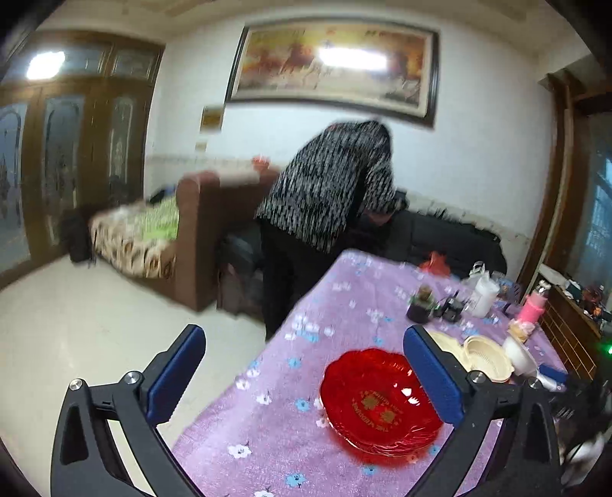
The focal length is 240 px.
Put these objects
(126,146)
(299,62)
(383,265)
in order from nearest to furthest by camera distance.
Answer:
(383,265) < (299,62) < (126,146)

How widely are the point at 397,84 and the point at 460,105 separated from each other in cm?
54.8

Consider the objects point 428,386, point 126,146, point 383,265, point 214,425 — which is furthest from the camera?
point 126,146

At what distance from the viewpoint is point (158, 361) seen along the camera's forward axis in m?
0.072

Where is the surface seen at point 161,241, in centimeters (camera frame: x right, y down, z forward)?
(-101.9, -11.3, 144.3)

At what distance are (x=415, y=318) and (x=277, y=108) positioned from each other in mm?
1996

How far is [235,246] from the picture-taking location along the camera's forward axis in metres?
1.375

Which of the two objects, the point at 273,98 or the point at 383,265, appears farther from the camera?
the point at 273,98

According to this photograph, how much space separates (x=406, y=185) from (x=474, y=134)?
77.8cm

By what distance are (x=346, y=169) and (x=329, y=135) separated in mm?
181

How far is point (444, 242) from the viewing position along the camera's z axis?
147.2 cm

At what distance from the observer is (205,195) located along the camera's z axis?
3.797 ft

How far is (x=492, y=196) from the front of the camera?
1420 millimetres

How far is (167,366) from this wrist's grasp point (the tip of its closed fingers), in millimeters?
79

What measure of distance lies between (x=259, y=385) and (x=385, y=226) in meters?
1.467

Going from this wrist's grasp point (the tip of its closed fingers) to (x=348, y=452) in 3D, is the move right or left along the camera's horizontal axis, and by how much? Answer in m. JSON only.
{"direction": "right", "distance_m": 0.058}

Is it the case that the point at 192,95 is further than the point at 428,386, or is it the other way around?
the point at 192,95

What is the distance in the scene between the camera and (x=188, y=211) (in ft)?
3.819

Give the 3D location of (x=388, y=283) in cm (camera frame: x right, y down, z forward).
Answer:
(26.4, 8.2, 70.5)

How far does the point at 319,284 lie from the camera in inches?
24.81

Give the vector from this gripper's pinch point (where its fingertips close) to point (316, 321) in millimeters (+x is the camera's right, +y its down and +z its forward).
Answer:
(24, 100, 351)

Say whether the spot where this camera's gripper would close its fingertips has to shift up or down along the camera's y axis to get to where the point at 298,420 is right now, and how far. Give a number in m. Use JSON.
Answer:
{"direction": "down", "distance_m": 0.190}

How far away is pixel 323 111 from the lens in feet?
5.469

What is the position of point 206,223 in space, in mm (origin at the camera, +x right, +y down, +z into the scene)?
(-562, -198, 1255)

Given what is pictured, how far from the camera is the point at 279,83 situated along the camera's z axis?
65.82 inches

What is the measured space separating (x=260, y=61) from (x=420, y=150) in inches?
65.87

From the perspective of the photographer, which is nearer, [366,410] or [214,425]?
[214,425]
